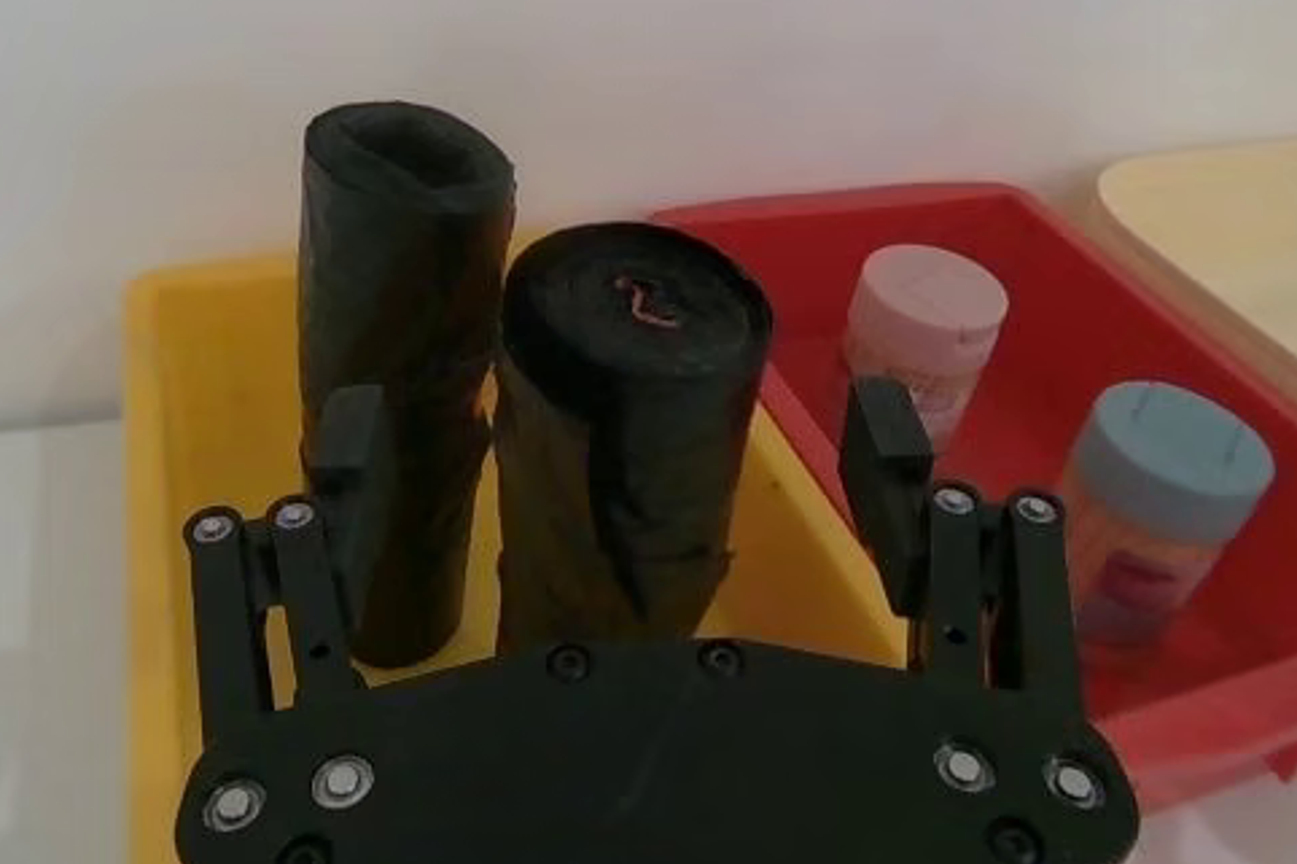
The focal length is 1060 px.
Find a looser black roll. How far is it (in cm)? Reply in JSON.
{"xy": [407, 187], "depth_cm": 21.0}
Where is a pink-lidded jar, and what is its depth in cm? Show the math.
Location: (927, 310)
Endpoints: (850, 308), (982, 368)
Apparent size = √((982 - 850)² + (368 - 308)²) = 145 px
True size ≈ 5.0 cm
Distance from the camera = focal length · true size / apparent size = 1060 · 5.0 / 145 = 36.6 cm
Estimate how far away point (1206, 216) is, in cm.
53.0
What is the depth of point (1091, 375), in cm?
44.2
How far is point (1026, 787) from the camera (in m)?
0.110
